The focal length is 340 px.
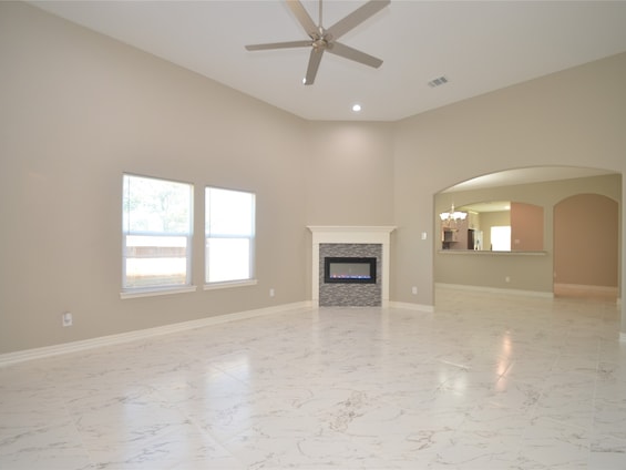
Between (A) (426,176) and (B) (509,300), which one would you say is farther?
(B) (509,300)

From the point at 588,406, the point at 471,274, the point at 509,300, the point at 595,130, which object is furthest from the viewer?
the point at 471,274

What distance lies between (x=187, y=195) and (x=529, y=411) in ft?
15.0

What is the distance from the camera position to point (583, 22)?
149 inches

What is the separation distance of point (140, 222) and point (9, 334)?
5.65 feet

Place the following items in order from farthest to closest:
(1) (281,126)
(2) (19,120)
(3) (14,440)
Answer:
1. (1) (281,126)
2. (2) (19,120)
3. (3) (14,440)

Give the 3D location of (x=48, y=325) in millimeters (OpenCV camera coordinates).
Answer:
(-2791, 950, 3604)

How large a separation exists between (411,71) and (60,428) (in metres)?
5.39

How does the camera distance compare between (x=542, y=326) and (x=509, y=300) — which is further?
(x=509, y=300)

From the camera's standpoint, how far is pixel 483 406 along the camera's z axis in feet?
8.38

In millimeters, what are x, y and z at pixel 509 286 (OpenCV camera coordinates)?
(5000, 1308, 8726)

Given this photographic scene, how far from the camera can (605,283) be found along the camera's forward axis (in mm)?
9339

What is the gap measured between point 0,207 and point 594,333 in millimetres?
7315

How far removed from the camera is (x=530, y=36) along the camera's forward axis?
4.02 m

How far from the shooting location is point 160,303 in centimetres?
454

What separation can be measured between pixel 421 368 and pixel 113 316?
3.54m

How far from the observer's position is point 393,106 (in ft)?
20.1

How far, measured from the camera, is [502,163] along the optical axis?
5.43m

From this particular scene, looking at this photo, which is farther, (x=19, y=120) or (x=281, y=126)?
(x=281, y=126)

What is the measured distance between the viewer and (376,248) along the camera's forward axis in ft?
22.1

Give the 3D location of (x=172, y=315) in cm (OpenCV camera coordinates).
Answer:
(-192, 109, 467)

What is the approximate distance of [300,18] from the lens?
283 cm

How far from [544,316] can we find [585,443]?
453cm
